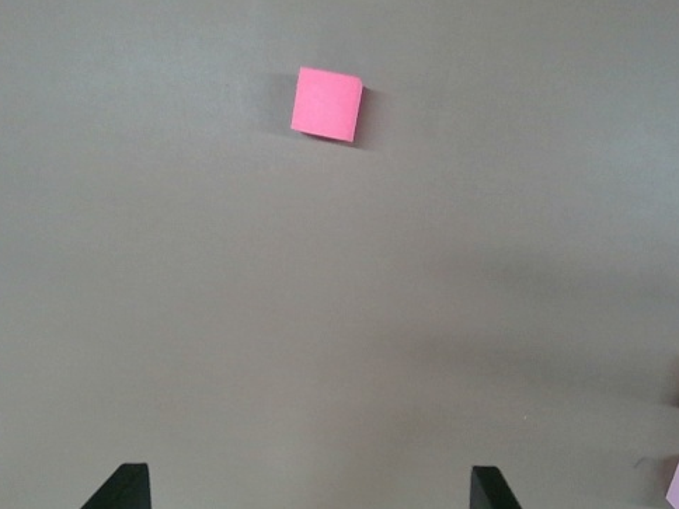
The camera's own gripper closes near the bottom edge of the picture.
how far till the fingertips are even with the pink block located at column 328, row 97
Reply in plain English.
Counting only the direction the gripper points, the pink block located at column 328, row 97 is ahead of the jaw tips by 388 mm.
Would you say the end effector should go up or down, in its camera view, to point directly at the pink block located at column 328, row 97? Reply in plain English.
In image space, the end effector points at the pink block located at column 328, row 97 after moving up.
